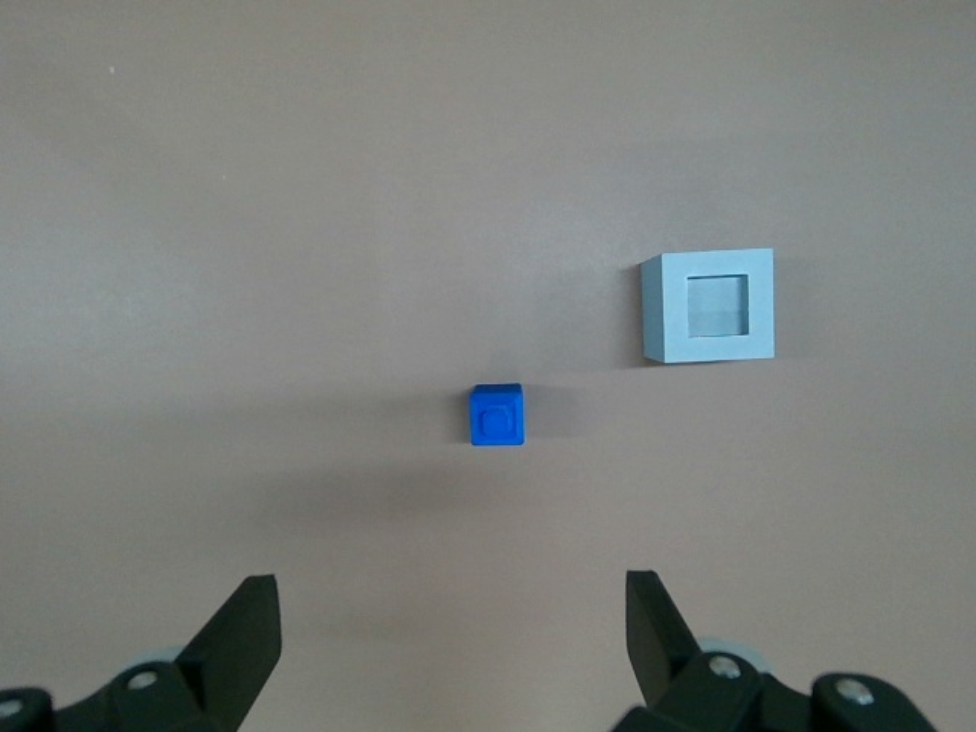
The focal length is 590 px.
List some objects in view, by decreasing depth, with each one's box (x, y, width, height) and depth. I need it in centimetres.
blue cube: [470, 384, 55, 63], 51.4 cm
blue cube: [640, 249, 135, 114], 49.0 cm

